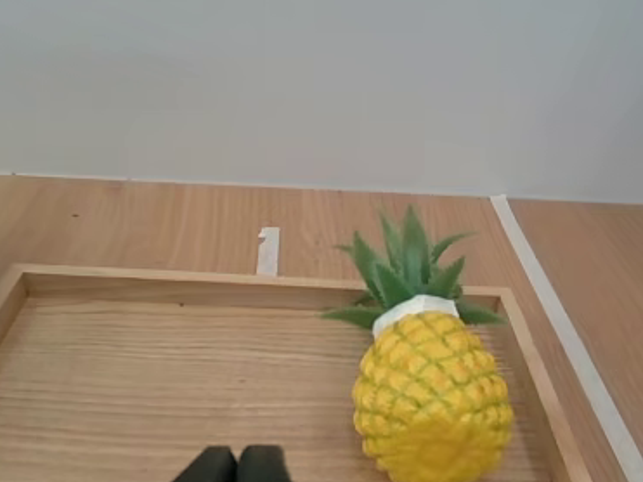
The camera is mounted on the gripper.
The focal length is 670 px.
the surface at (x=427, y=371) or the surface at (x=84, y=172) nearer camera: surface at (x=427, y=371)
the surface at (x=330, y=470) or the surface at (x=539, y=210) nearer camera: surface at (x=330, y=470)
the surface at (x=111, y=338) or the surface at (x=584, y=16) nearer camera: surface at (x=111, y=338)
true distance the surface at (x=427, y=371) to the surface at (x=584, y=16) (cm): 30.1
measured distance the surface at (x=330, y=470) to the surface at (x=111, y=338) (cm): 13.0
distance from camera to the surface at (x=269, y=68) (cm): 45.0
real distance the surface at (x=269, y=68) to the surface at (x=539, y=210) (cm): 21.5
